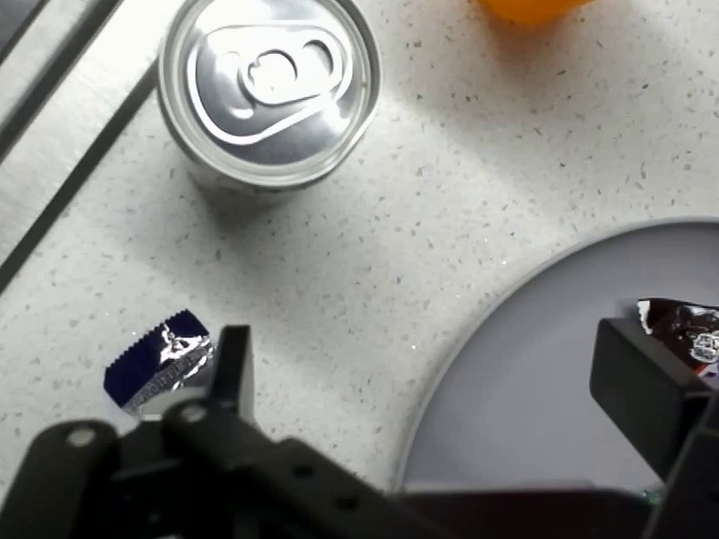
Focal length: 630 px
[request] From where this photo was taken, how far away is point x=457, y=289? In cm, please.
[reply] Maybe 28 cm.
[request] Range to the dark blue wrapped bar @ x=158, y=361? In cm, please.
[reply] 24 cm.
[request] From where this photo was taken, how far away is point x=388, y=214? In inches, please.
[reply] The depth is 11 in.
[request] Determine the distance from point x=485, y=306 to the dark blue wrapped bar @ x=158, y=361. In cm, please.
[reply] Straight line: 14 cm.
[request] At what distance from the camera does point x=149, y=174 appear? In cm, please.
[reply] Close to 25 cm.
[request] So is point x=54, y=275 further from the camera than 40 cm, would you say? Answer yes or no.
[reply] No
